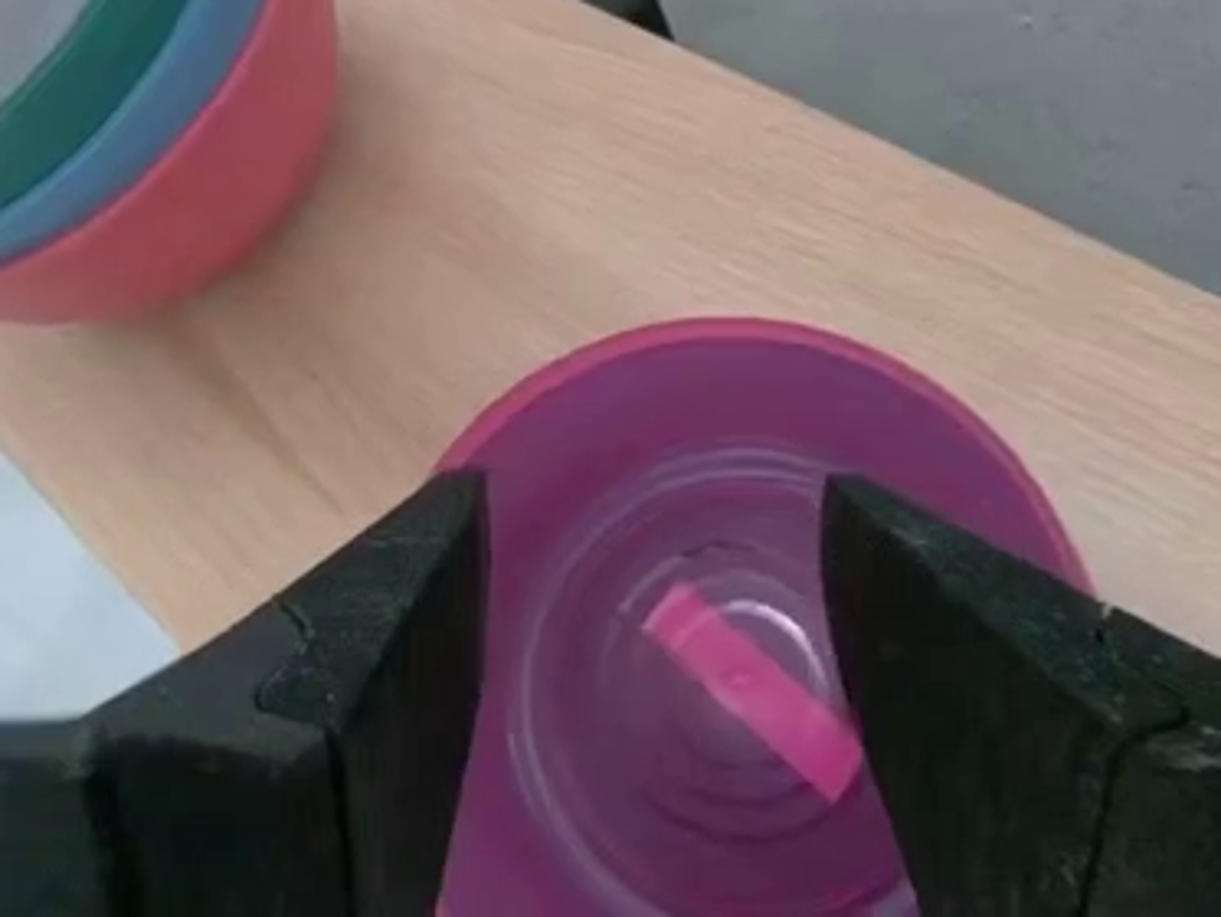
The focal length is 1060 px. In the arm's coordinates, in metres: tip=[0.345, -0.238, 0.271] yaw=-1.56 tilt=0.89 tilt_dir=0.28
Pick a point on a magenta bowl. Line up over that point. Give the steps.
Magenta bowl: pixel (669, 424)
Spot straight below the gripper: (800, 680)
Offset right in the image ~ -0.019 m
Offset up in the image ~ 0.046 m
Image right, in the arm's axes = (cos(yaw), sin(yaw)) = (cos(-1.56), sin(-1.56)) = (0.011, -1.000)
Image up, in the arm's axes = (-sin(yaw), cos(yaw)) = (1.000, 0.011)
Move = offset right * image right + offset up * image up = -0.019 * (0.011, -1.000) + 0.046 * (1.000, 0.011) = (0.046, 0.020) m
Goal = tip + move = (0.345, -0.238) + (0.046, 0.020) = (0.391, -0.218) m
Length of the move = sqrt(0.046**2 + 0.020**2) = 0.050 m
Already lined up (within 0.02 m)? 0.050 >= 0.02, so no
